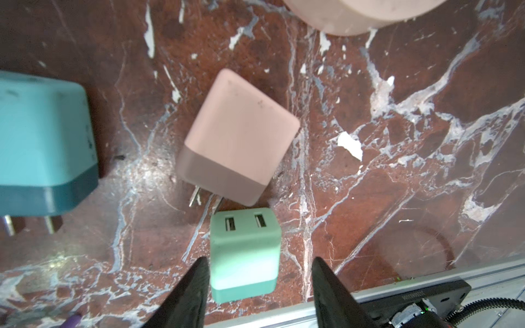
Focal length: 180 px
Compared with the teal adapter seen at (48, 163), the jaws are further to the right in the image.
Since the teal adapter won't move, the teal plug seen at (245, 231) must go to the left in the image to meet it.
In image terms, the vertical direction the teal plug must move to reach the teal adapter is up.
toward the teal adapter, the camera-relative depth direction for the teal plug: closer
